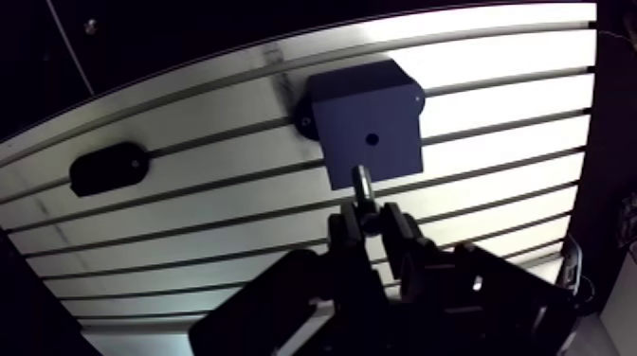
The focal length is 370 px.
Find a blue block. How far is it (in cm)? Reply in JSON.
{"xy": [368, 123], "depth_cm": 25.3}
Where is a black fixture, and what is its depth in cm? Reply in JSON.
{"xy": [110, 168], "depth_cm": 33.7}
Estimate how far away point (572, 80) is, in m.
0.30
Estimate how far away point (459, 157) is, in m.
0.35
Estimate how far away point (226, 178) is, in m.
0.36
